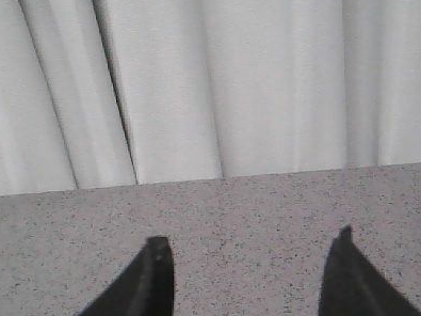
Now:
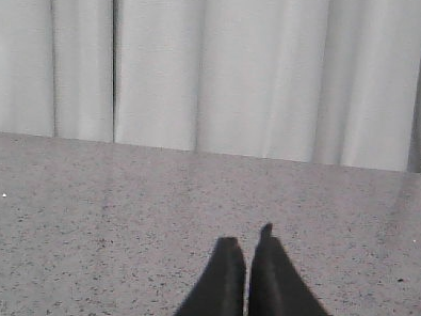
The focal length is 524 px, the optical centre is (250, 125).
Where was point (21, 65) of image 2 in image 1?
[25, 127]
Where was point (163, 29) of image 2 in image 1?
[164, 64]
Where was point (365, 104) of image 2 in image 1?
[397, 100]
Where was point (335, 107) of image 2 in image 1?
[364, 105]
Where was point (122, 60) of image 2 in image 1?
[127, 103]
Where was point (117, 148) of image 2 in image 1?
[142, 189]
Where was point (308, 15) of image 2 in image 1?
[321, 22]
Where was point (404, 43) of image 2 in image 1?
out of view
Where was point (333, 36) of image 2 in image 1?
[352, 33]
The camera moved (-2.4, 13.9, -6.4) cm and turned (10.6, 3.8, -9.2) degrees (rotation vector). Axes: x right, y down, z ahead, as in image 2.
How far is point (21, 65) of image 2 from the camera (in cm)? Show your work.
In image 1: (25, 127)
Lens distortion: small
With the camera's turn undone = (25, 127) rotated by (-10.6, -3.8, 9.2) degrees = (-26, 185)
Disparity in y = 185 - 65 = 120 px
Pixels from centre = 185 - 125 = 60 px
Depth = (focal length · move down - pixels from centre · move ahead) / disparity = (524 · 13.9 - 60 · (-6.4)) / 120 = (7283.6 - (-384)) / 120 = 7667.6 / 120 = 63.9 cm
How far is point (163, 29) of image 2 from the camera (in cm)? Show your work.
In image 1: (164, 64)
Lens distortion: small
With the camera's turn undone = (164, 64) rotated by (-10.6, -3.8, 9.2) degrees = (132, 145)
Disparity in y = 145 - 29 = 116 px
Pixels from centre = 145 - 125 = 20 px
Depth = (focal length · move down - pixels from centre · move ahead) / disparity = (524 · 13.9 - 20 · (-6.4)) / 116 = (7283.6 - (-128)) / 116 = 7411.6 / 116 = 63.9 cm
